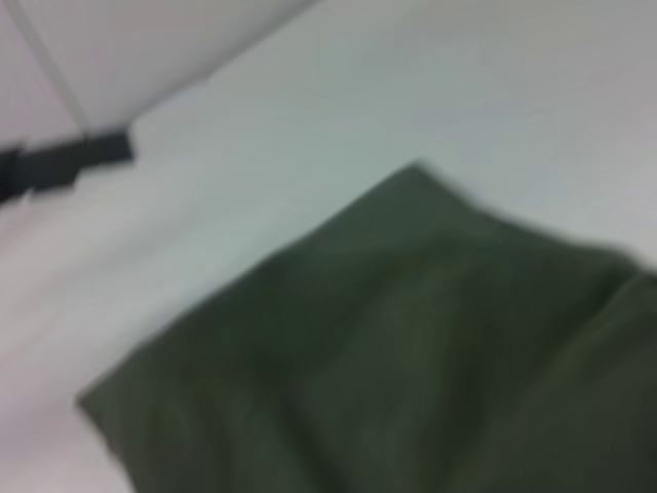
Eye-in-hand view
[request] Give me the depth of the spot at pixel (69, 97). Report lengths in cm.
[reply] roughly 77.3cm
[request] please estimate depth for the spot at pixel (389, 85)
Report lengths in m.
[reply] roughly 0.610m
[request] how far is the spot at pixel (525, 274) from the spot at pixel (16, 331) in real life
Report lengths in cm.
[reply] roughly 39.4cm
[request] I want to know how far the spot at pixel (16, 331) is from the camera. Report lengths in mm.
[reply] roughly 499mm
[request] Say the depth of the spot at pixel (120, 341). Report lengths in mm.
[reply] roughly 428mm
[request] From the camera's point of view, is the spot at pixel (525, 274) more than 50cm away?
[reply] no
